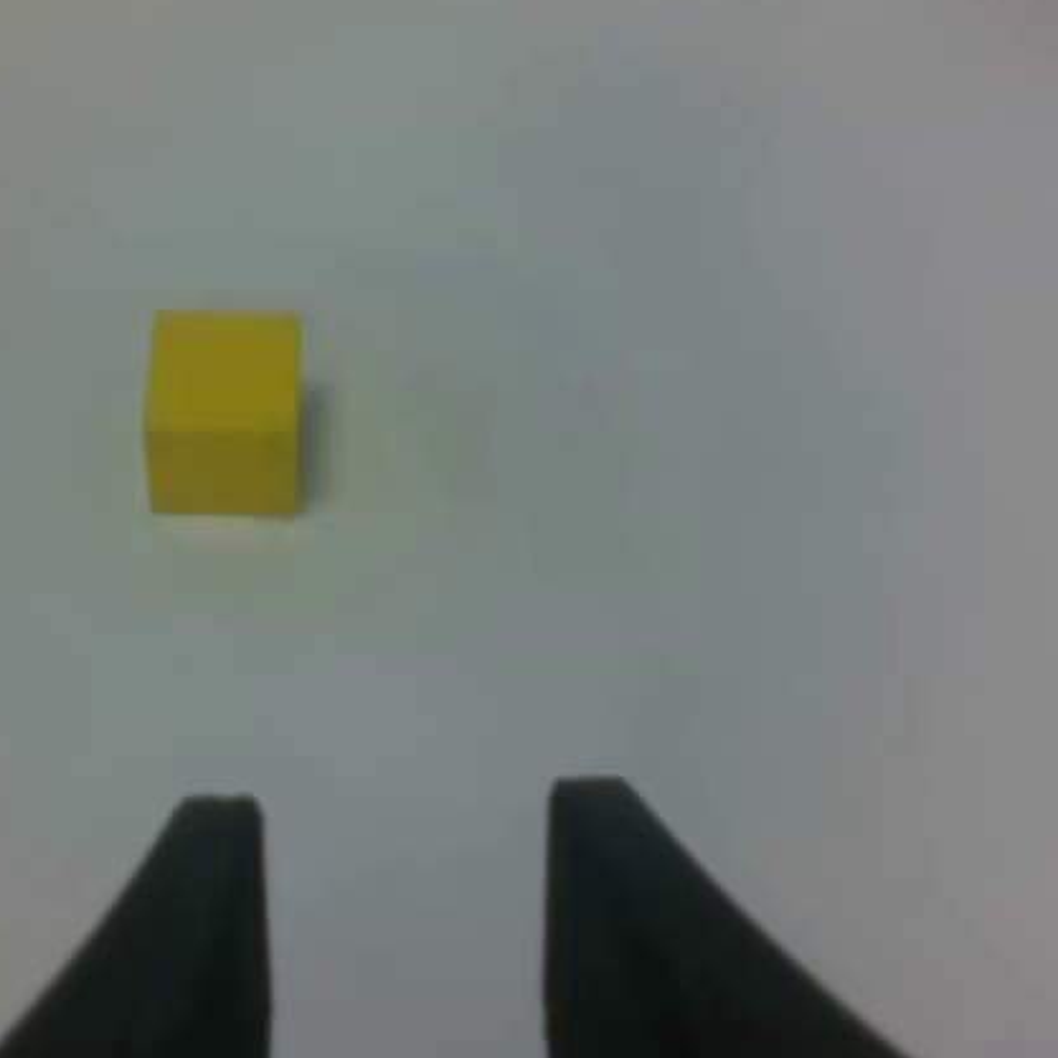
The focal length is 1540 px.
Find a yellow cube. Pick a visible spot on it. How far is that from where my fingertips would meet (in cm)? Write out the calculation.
Where the fingertips would meet: at (372, 858), depth ≈ 12.0 cm
Yellow cube: at (224, 369), depth ≈ 40.1 cm
Forward = object depth − fingertip depth = 40.1 − 12.0 = 28.1 cm
Right of the fingertips ≈ -3.3 cm
Down from the fingertips ≈ -5.7 cm
Straight-line distance = √(forward² + right² + down²) = √(28.1² + (-3.3)² + (-5.7)²) = 28.9 cm
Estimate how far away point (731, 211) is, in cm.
50.2
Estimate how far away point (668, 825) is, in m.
0.372
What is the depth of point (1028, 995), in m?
0.353
